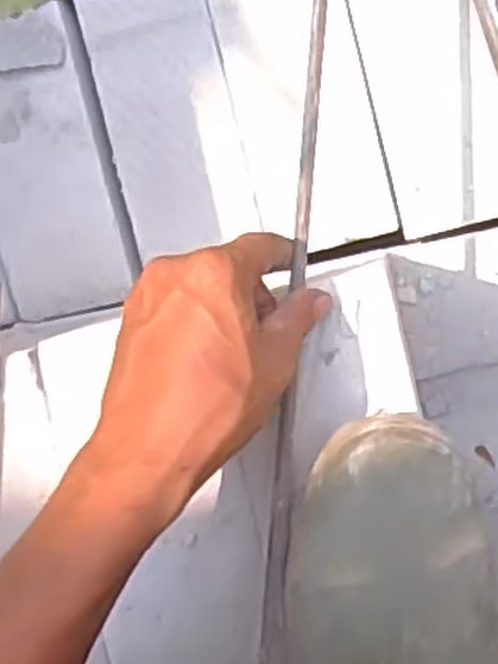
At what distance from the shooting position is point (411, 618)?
420mm

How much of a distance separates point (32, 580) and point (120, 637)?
181 mm

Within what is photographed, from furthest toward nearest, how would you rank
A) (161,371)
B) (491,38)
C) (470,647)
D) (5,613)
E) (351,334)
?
(491,38)
(351,334)
(470,647)
(161,371)
(5,613)

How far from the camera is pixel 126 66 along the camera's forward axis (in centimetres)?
65.9

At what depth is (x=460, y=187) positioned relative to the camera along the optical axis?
0.629 meters

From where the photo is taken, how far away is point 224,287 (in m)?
0.387

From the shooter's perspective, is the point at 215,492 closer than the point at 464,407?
Yes

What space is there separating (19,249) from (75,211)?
52mm

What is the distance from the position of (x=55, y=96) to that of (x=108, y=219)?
0.099m

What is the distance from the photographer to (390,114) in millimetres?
634

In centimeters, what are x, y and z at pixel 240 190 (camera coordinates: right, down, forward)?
(-0.6, -10.4, 65.8)

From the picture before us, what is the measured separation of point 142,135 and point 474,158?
0.245 metres

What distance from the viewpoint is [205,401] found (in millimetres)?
375

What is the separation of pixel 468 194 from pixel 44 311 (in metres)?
0.330

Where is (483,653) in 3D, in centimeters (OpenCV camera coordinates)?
(10.9, 14.9, 42.2)

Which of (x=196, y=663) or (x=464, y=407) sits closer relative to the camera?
(x=196, y=663)

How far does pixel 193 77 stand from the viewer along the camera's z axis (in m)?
0.652

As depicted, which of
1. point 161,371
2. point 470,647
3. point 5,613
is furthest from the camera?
point 470,647

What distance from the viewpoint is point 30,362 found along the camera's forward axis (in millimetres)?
495

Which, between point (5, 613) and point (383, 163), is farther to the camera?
point (383, 163)

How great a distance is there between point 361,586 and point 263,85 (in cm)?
37.2

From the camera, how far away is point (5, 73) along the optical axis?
661 millimetres

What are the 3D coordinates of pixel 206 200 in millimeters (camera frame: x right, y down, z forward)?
(-31, -98, 664)
